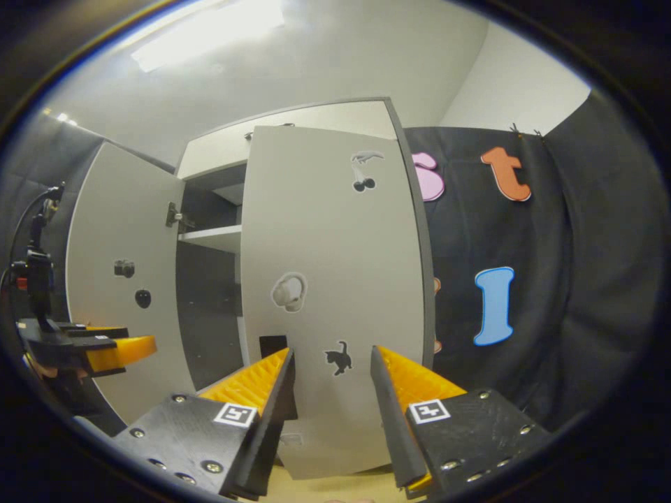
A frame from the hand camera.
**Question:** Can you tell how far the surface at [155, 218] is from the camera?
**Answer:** I'd say 34.4 centimeters.

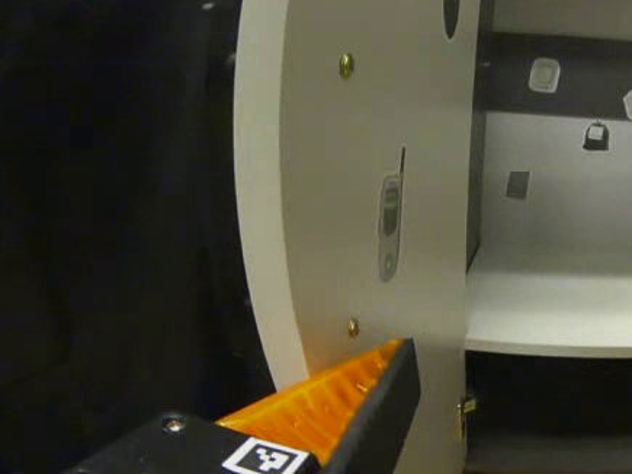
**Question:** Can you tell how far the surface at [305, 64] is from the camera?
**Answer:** I'd say 11.1 centimeters.

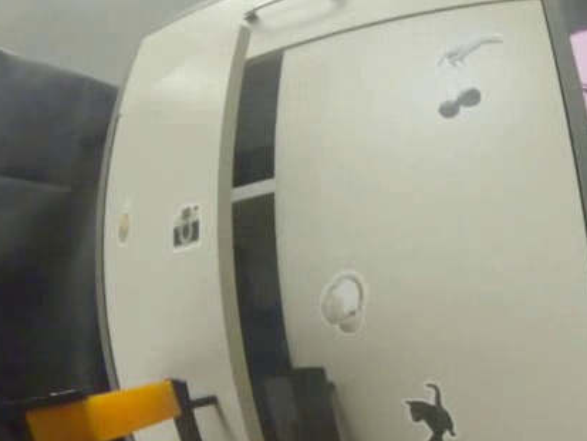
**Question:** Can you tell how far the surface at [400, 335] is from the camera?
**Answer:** I'd say 34.1 centimeters.

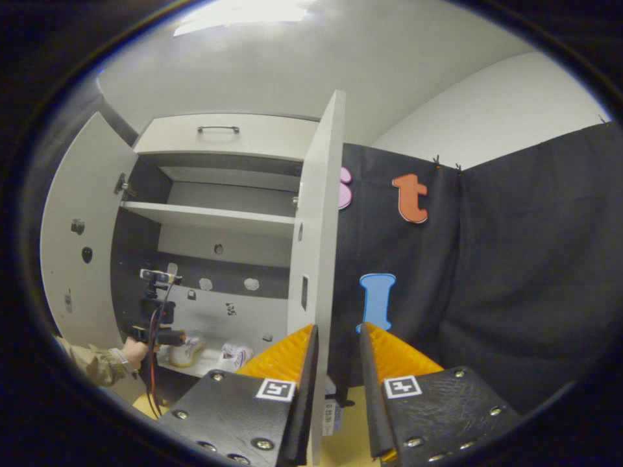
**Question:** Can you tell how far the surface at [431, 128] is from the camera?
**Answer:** I'd say 123.2 centimeters.

